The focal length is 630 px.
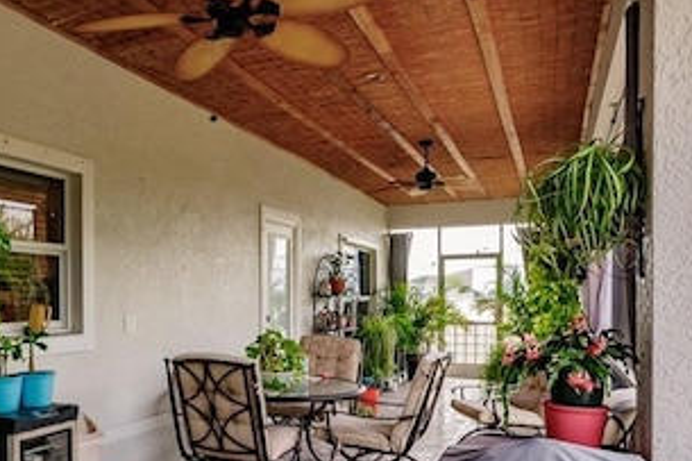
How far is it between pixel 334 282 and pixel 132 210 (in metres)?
3.80

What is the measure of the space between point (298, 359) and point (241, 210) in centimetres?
171

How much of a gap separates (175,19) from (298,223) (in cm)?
451

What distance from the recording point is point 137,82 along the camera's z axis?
14.5 ft

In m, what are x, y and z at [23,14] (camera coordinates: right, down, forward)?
(-1.80, -1.20, 3.38)

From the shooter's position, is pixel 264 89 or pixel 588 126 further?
pixel 588 126

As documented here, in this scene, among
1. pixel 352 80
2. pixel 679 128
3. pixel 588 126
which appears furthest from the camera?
pixel 588 126

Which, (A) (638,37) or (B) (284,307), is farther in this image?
(B) (284,307)

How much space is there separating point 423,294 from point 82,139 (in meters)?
7.76

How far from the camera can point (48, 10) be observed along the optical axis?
3.39 meters

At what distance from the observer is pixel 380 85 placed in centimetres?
501

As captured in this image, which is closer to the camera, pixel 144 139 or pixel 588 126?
pixel 144 139

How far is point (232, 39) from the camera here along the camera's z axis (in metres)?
2.77

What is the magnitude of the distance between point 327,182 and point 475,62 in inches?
144

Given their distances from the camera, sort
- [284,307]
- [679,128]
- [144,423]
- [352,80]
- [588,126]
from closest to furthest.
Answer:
1. [679,128]
2. [144,423]
3. [352,80]
4. [588,126]
5. [284,307]

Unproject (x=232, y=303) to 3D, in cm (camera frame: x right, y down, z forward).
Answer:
(-104, 65, 551)

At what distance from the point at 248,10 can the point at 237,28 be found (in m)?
0.09

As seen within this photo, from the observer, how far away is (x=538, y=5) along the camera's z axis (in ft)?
13.0

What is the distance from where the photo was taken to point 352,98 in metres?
5.30

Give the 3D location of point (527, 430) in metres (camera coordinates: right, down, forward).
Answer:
(1.01, 1.18, 3.85)

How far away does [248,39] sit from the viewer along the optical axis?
397cm

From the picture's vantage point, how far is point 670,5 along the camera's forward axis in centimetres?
213

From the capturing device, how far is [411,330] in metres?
9.73
